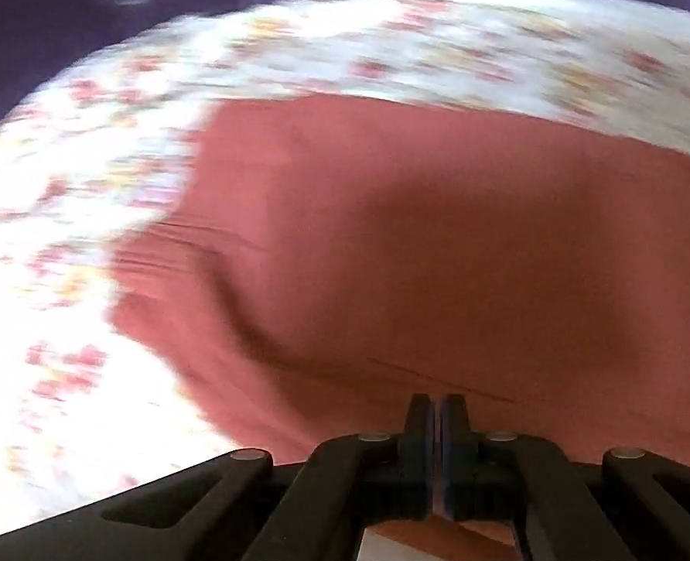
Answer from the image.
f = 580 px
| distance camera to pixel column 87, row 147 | 0.357 m. |
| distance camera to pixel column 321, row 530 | 0.071 m. |
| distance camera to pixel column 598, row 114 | 0.288 m. |
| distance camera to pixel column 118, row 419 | 0.221 m. |
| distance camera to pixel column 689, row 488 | 0.073 m. |
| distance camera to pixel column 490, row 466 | 0.097 m. |
